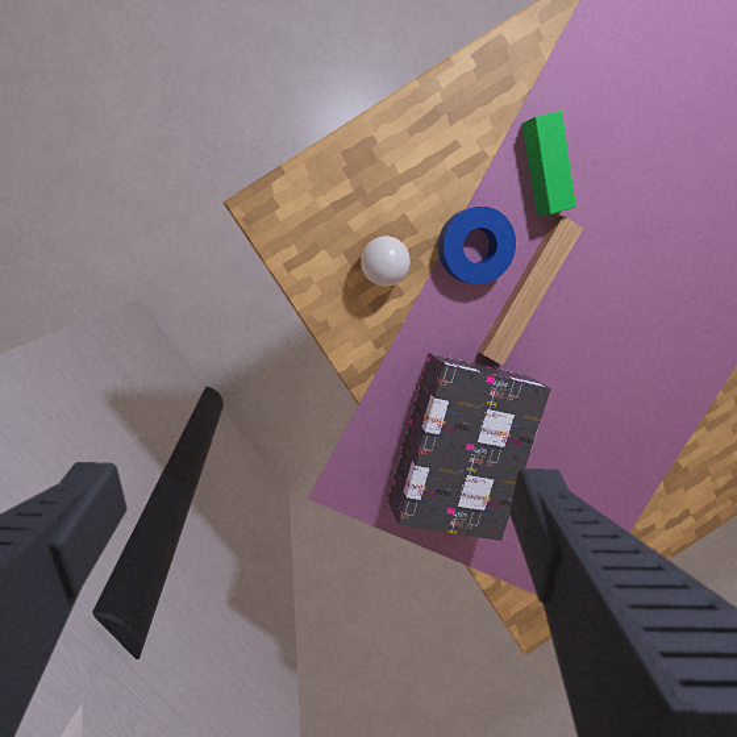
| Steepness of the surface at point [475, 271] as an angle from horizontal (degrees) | 0 |
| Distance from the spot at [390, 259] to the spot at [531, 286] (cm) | 14.6 |
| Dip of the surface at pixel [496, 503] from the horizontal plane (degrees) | 0 |
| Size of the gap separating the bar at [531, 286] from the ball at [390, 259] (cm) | 10.6 |
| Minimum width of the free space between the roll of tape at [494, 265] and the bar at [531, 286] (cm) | 2.3 |
